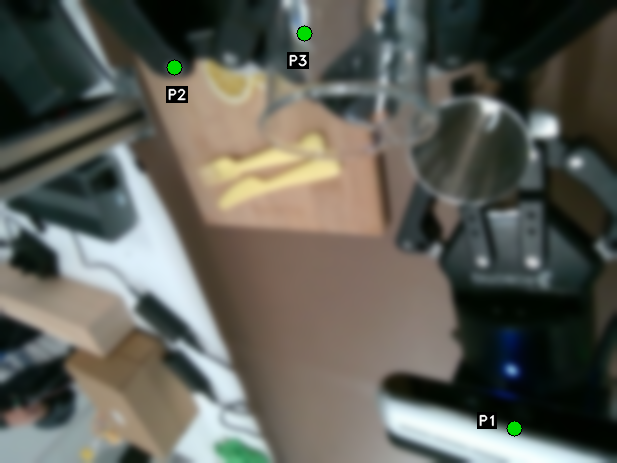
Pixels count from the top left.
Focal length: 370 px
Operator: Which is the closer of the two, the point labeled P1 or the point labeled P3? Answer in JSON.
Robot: {"value": "point labeled P3"}
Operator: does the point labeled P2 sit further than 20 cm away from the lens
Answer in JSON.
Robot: {"value": false}
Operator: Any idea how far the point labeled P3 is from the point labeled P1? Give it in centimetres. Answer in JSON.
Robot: {"value_cm": 17.6}
